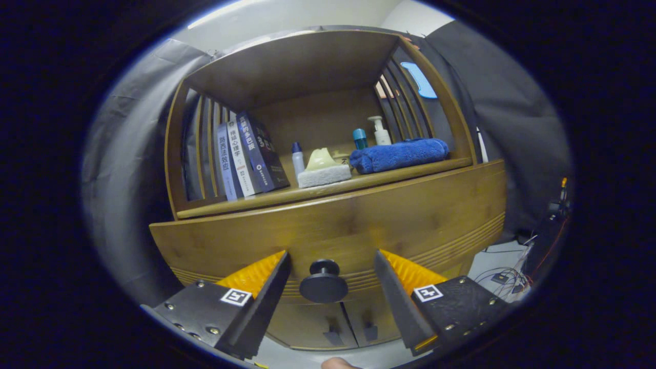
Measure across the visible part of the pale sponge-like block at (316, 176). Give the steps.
Physical size ≈ 6.9 cm
Edges: (297, 180), (350, 171)
Size in the image = √((350 - 297)² + (180 - 171)²) = 54 px
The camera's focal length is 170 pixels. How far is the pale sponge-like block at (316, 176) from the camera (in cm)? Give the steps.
Distance = focal length × physical size / size in the image = 170 × 6.9 / 54 = 21.7 cm
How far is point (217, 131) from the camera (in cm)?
37.4
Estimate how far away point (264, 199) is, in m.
0.19
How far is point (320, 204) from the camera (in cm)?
15.3
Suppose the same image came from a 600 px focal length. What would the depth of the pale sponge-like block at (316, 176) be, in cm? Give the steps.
Distance = focal length × physical size / size in the image = 600 × 6.9 / 54 = 76.7 cm
